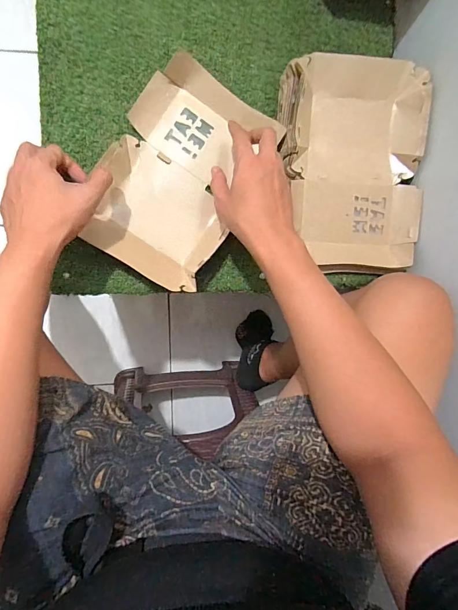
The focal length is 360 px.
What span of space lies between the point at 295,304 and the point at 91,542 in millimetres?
313

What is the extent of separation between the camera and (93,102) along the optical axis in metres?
0.497

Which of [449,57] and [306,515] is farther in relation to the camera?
[449,57]

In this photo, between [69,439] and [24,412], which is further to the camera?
[69,439]

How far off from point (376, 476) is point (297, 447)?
0.106m

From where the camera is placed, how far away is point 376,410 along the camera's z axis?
34.1 centimetres

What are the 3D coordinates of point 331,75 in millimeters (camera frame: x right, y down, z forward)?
(147, -328, 519)

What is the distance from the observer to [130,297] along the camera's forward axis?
92.0 cm

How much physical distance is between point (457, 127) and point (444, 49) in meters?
0.113

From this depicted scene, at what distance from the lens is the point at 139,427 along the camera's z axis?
0.516 metres

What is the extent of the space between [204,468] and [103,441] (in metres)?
0.126

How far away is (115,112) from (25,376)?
0.370m

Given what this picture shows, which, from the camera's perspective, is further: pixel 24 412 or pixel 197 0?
pixel 197 0

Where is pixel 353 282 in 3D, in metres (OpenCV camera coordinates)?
(0.199, -0.036, 0.581)

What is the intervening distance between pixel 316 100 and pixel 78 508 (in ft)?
1.973

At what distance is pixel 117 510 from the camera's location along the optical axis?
0.383m

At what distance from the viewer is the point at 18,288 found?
1.164 feet

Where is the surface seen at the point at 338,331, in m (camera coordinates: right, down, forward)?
(0.110, 0.027, 0.366)

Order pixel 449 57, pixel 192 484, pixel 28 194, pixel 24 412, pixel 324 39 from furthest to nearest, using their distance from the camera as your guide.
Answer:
pixel 324 39 > pixel 449 57 > pixel 192 484 > pixel 28 194 > pixel 24 412

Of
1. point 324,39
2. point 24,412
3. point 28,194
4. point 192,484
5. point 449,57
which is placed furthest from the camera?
point 324,39

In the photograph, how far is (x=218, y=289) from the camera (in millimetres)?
542

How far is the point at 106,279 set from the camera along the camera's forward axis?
51.7cm

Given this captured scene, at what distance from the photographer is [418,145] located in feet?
1.735
